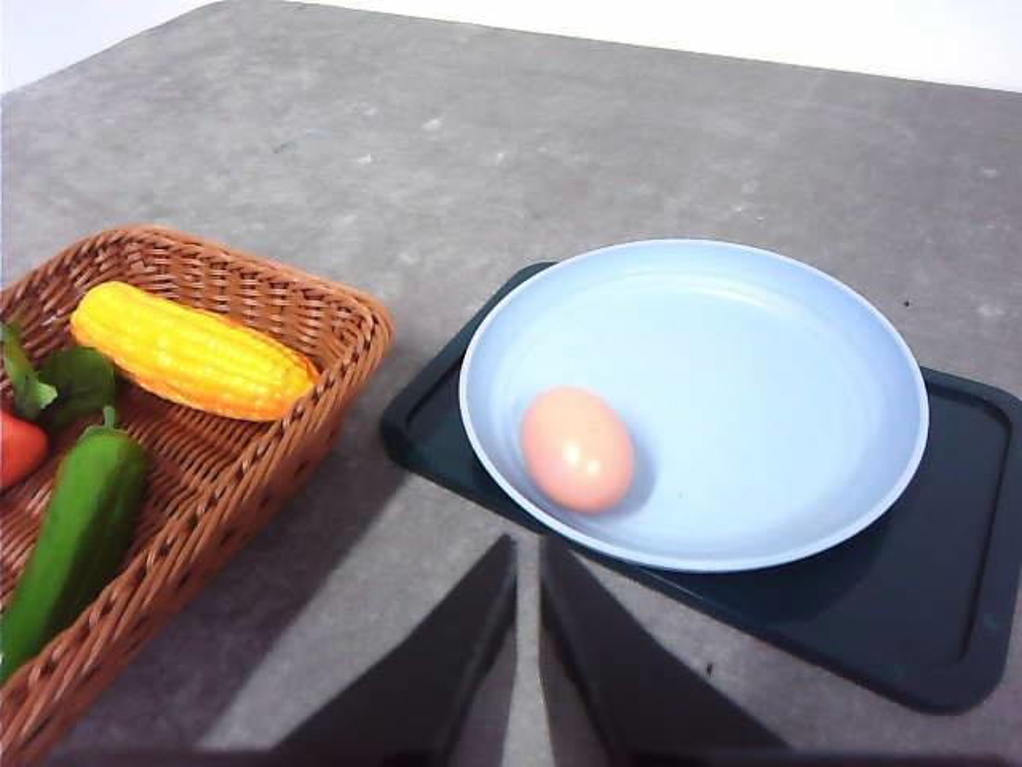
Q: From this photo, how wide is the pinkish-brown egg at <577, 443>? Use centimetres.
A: 5.3
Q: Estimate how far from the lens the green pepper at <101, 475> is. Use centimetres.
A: 28.4
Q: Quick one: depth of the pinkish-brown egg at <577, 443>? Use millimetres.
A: 284
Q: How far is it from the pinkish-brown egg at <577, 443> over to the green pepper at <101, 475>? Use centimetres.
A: 18.6
